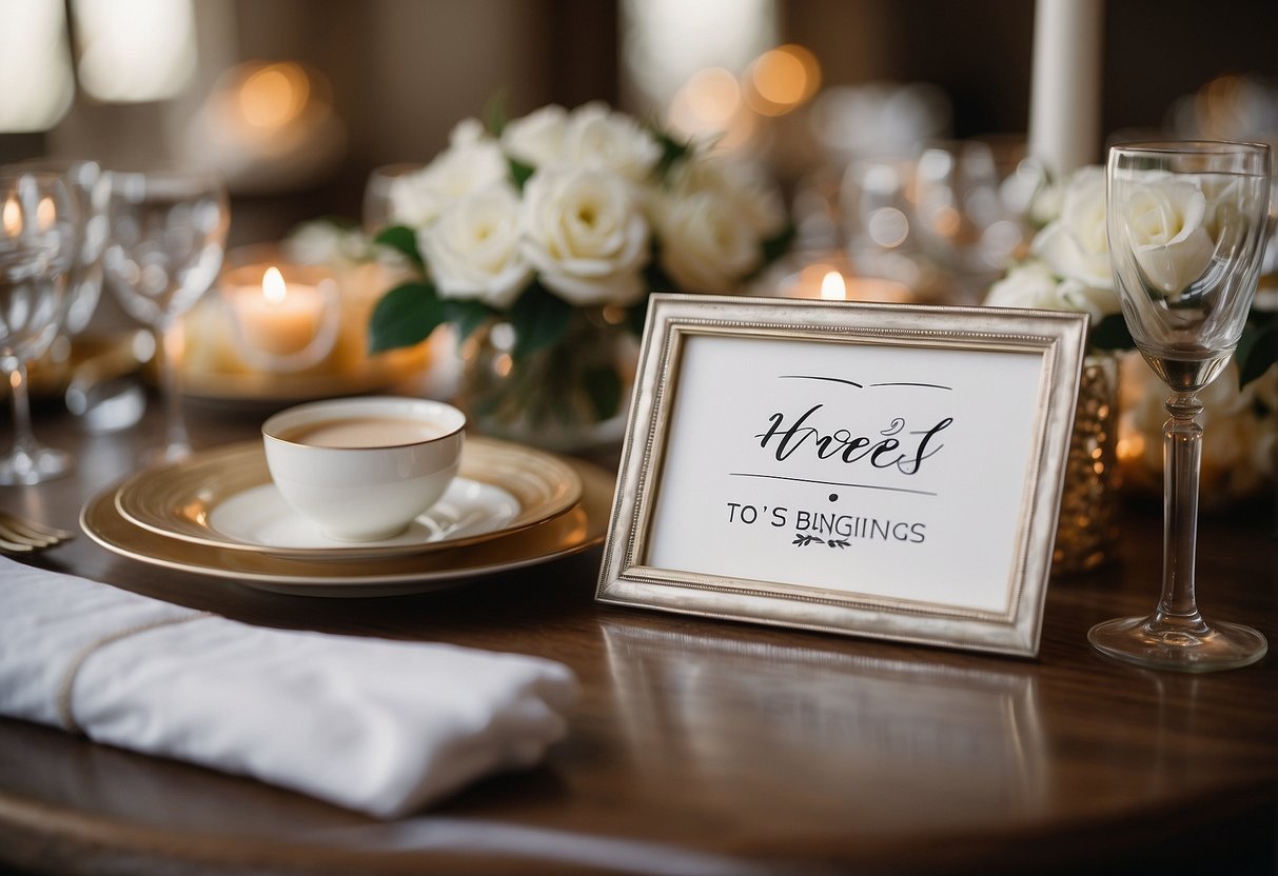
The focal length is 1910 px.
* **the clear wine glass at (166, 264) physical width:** 8 centimeters
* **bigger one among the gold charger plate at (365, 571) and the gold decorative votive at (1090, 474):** The gold charger plate
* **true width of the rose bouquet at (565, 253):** 25 centimeters
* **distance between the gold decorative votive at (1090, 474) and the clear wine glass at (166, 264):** 61 centimeters
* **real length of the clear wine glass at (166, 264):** 19 centimeters
